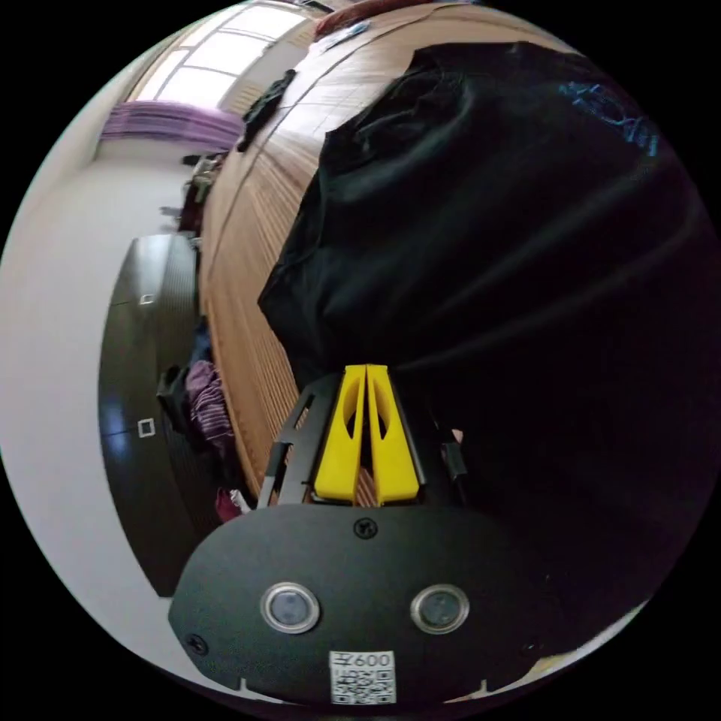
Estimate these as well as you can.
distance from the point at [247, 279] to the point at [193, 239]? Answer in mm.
About 1572mm, straight-line.

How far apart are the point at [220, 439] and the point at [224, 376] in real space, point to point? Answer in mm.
Approximately 206mm.

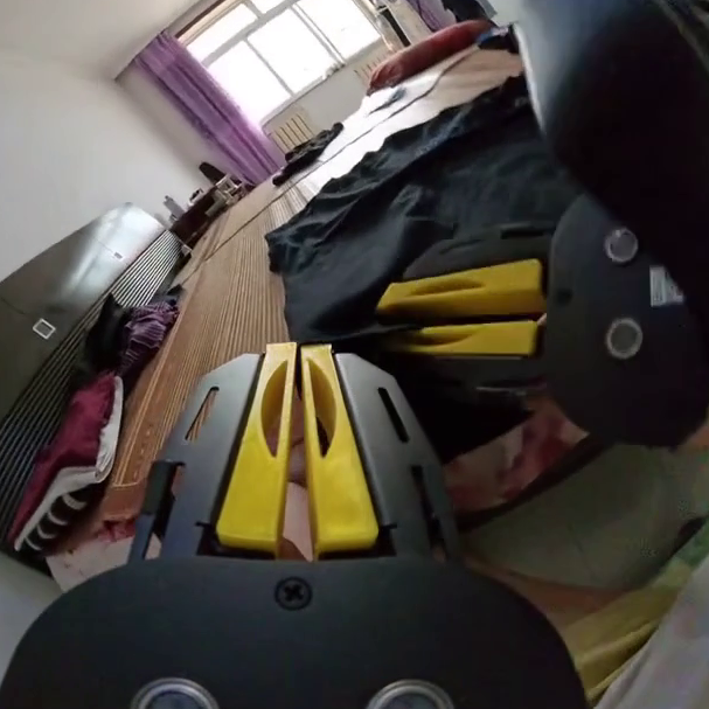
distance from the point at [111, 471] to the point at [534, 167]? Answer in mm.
About 826mm, straight-line.

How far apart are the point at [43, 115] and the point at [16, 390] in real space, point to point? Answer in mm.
Approximately 2264mm.

